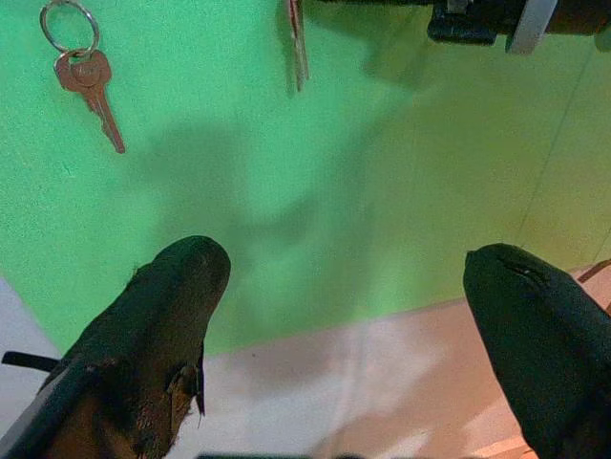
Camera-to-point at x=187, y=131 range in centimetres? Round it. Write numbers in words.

Twenty-two centimetres

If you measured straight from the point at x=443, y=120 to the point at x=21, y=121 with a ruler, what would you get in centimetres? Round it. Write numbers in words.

Twenty-four centimetres

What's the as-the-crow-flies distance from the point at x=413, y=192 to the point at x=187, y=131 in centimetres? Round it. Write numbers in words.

Sixteen centimetres

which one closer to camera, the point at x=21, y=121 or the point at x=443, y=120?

The point at x=21, y=121

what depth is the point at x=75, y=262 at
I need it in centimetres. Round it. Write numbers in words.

Twenty-five centimetres

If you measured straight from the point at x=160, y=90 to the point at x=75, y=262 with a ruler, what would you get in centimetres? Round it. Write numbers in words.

Thirteen centimetres

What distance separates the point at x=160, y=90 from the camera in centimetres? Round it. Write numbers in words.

Twenty centimetres

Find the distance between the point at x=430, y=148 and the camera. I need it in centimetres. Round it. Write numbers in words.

Twenty-seven centimetres

